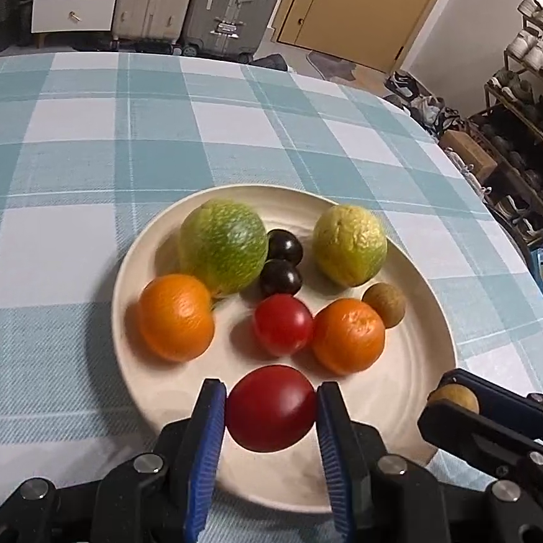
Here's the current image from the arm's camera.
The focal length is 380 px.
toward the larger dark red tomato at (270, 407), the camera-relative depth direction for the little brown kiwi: closer
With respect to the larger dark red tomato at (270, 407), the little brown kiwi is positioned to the right in the frame.
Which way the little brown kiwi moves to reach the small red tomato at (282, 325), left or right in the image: left.
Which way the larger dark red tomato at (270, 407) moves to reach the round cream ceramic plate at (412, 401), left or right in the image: right.
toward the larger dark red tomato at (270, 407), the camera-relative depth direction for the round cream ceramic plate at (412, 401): closer
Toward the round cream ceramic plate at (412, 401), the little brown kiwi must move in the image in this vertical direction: down.
